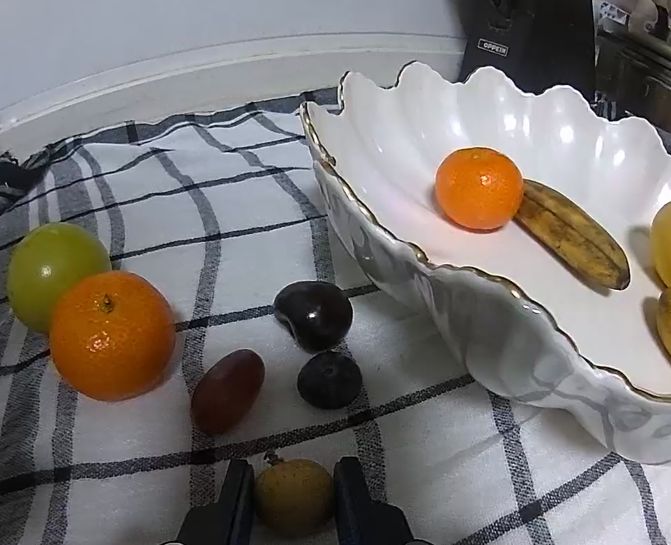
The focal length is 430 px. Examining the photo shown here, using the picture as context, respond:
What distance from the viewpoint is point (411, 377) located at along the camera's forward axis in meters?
0.153

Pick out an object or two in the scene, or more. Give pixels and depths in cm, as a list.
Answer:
- bowl (529, 359): 9.0 cm
- small yellow-brown fruit (293, 496): 10.1 cm

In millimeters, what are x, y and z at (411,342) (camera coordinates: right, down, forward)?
(30, 27, 166)

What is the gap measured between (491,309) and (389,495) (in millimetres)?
69

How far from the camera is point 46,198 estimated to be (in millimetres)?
267

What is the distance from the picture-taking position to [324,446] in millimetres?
130

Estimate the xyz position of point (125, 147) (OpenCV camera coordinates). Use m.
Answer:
(-0.164, -0.108, 0.310)

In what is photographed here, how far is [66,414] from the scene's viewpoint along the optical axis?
133mm

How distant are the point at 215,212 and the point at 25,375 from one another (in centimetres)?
13.5

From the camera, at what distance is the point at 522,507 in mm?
114

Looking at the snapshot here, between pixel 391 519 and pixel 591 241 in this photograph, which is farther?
pixel 591 241

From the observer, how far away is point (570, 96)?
267 millimetres

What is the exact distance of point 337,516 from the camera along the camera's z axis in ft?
0.325

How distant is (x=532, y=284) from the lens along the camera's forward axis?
0.186 m

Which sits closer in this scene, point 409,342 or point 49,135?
point 409,342

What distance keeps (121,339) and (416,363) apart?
0.348 feet

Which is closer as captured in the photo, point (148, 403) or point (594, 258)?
point (148, 403)

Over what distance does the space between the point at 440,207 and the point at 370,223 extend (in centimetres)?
11.2
